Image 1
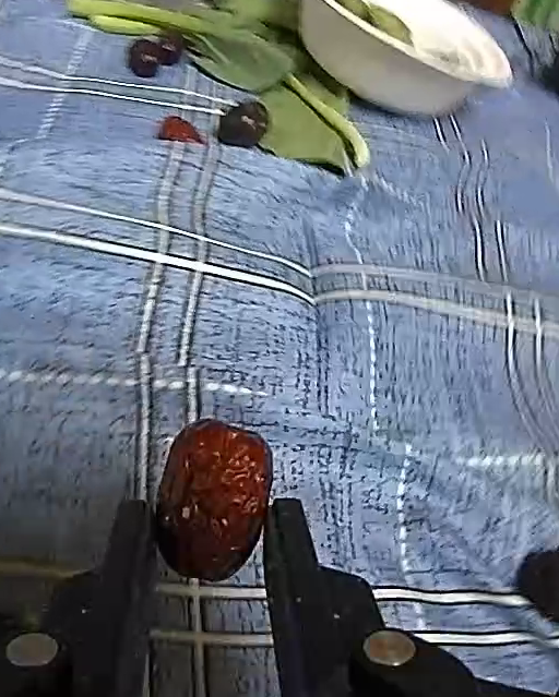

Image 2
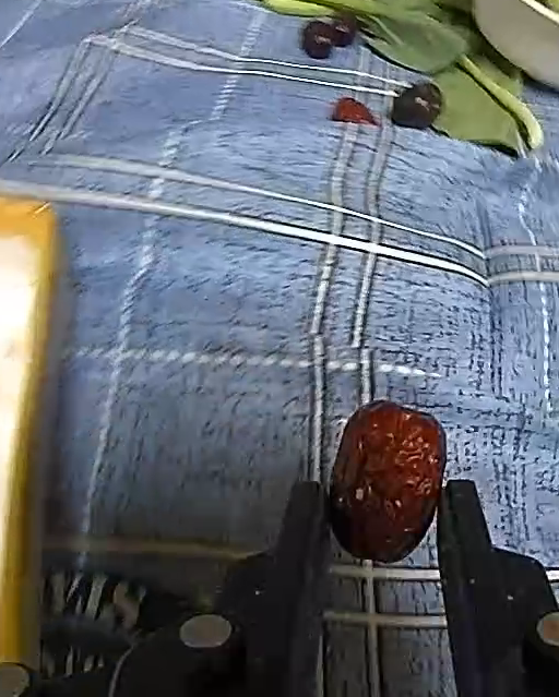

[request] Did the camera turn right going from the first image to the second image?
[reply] no
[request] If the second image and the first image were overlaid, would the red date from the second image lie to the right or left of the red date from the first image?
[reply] right
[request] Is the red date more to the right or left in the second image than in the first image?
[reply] right
